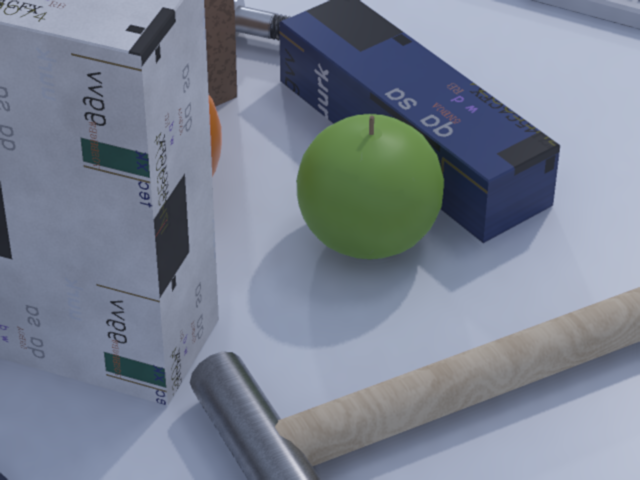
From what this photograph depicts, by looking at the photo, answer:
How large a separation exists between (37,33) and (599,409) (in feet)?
1.032

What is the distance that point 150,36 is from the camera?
704 mm

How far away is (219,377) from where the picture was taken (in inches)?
31.80

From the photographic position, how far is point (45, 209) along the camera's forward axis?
77.2 cm

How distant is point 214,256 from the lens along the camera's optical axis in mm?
841

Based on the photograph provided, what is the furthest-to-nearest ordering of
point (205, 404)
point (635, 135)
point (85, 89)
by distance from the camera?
1. point (635, 135)
2. point (205, 404)
3. point (85, 89)

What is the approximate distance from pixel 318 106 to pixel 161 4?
27.9 cm

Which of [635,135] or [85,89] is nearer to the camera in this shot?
[85,89]

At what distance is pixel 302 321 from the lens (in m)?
0.872

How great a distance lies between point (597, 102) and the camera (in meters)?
1.004

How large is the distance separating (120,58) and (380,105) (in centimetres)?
26.3

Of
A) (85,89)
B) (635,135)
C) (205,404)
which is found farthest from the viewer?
(635,135)

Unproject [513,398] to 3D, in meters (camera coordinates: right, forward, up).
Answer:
(0.090, 0.834, -0.074)

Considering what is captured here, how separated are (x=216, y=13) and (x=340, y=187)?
0.153 metres

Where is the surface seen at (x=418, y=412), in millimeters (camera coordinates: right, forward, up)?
(44, 804, -78)

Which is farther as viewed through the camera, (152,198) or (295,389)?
(295,389)

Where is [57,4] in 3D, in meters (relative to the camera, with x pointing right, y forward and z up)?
(-0.106, 0.721, 0.095)

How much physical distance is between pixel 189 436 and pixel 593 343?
193mm

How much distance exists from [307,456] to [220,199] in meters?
0.199

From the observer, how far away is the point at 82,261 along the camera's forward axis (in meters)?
0.785

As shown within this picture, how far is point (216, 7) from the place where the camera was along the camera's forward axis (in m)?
0.957

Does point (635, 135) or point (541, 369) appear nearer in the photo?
point (541, 369)

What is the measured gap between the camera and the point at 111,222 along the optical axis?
0.762 metres
